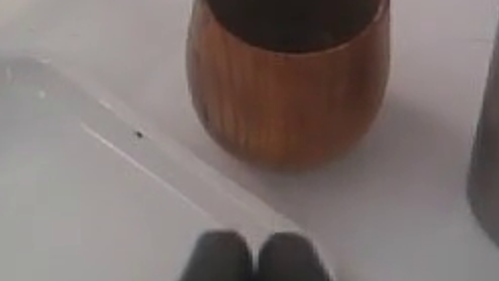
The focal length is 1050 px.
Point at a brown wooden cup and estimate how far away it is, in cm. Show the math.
Position in the image: (289, 29)
Edges: (188, 45), (388, 45)
Span in pixels = 388 - 188 = 200 px
Physical span ≈ 6.8 cm
Depth = focal length · physical span / span in pixels = 1050 · 6.8 / 200 = 35.7 cm
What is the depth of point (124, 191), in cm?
38.0
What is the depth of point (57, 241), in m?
0.36
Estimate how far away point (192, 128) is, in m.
0.40
